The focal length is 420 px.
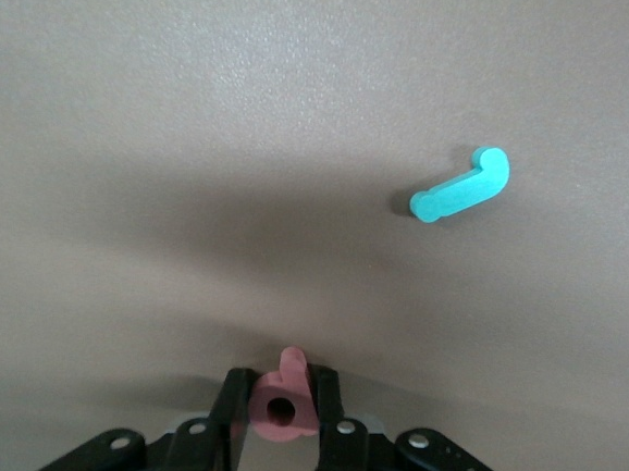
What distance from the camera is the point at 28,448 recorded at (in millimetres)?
159

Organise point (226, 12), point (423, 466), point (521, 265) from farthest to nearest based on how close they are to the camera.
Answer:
point (521, 265), point (226, 12), point (423, 466)

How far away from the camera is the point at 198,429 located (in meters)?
0.12

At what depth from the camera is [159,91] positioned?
0.435 feet

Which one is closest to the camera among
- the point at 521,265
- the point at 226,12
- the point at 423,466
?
the point at 423,466

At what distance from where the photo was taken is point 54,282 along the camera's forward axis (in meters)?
0.14

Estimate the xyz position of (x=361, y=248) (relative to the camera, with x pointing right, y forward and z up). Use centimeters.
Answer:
(1.6, 14.6, -0.4)

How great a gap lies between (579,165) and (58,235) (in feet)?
0.58

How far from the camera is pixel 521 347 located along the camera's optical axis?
156mm

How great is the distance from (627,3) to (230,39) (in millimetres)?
123

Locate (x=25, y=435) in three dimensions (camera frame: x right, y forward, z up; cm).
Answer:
(-11.0, 15.8, -7.6)

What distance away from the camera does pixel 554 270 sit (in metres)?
0.15

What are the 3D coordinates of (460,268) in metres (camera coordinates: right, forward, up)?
(0.051, 0.149, -0.011)

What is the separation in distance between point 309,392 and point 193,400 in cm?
4.6

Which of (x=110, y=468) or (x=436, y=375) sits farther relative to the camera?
(x=436, y=375)

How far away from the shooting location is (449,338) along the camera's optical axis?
154 millimetres

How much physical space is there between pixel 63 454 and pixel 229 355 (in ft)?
0.26

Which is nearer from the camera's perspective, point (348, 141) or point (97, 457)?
point (97, 457)

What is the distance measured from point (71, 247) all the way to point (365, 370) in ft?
0.37

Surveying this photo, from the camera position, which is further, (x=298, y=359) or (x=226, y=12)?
(x=298, y=359)

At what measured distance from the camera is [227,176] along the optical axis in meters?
0.14

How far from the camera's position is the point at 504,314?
0.15m

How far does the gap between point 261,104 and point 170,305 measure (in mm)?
76
